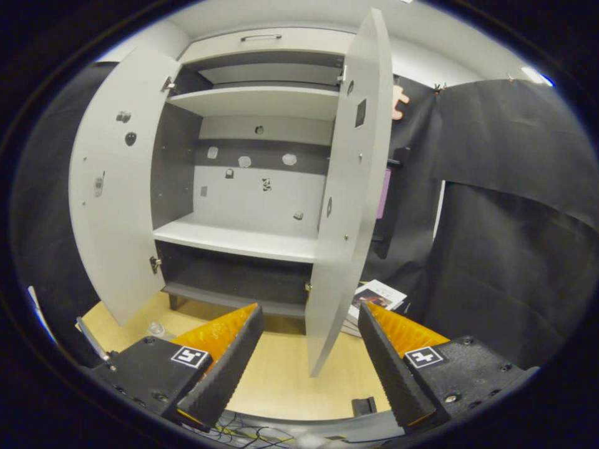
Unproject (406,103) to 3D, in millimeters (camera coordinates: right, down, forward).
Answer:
(566, -751, 775)

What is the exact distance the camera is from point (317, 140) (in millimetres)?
659

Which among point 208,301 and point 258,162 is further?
point 258,162

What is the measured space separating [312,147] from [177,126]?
47.6 centimetres

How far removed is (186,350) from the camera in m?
0.065

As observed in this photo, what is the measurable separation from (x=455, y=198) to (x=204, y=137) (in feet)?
3.702

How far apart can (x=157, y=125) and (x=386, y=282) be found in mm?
1364

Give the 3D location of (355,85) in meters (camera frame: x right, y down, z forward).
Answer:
(0.082, -0.246, 0.228)

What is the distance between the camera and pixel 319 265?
0.406 meters

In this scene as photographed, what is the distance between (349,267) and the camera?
0.198 meters

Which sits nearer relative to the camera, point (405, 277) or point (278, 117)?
point (278, 117)

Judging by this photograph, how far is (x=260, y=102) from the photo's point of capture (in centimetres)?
47.6

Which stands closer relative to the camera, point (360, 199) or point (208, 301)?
point (360, 199)

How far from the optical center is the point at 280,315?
1.783 feet

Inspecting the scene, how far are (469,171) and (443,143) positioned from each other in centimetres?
27.1

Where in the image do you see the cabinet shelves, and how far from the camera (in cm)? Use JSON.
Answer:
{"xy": [239, 240], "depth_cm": 54.5}

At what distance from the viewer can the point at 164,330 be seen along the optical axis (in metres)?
0.461

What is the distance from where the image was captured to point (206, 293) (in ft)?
1.853
